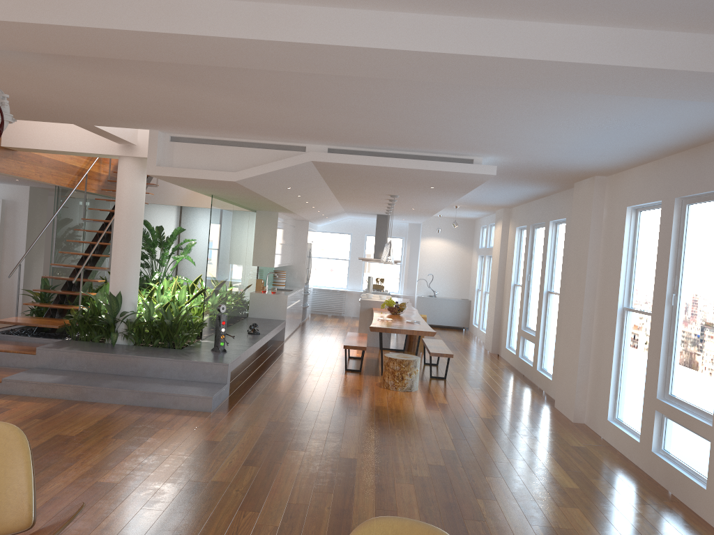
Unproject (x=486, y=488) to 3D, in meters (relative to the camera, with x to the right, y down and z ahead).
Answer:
(0.96, 1.64, 4.58)

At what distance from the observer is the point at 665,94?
3.24 meters

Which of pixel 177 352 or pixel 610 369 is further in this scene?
pixel 177 352

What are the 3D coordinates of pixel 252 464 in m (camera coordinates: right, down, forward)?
(-0.79, 1.50, 4.68)

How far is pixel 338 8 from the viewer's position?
2882 mm

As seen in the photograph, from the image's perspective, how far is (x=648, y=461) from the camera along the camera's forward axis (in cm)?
523

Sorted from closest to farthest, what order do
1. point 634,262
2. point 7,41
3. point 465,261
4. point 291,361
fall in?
point 7,41
point 634,262
point 291,361
point 465,261

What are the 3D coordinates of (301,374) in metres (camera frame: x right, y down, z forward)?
(-0.73, 1.42, 8.18)

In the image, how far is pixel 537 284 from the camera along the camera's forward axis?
30.9ft

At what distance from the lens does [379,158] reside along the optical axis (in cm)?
602

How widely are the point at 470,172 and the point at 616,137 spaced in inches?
60.7

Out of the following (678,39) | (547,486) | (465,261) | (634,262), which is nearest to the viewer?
(678,39)

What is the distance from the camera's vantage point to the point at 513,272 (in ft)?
35.6

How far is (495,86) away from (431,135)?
1606 mm

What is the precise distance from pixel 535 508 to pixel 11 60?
456 centimetres

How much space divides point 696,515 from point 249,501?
3144mm

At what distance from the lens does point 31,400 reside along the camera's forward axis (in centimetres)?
595

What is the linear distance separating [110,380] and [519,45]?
5.27 meters

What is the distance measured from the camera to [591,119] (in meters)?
4.23

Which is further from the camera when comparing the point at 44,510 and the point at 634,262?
the point at 634,262

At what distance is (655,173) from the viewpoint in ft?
18.2

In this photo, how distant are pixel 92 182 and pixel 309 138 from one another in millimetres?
5260

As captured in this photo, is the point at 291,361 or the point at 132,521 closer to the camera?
the point at 132,521
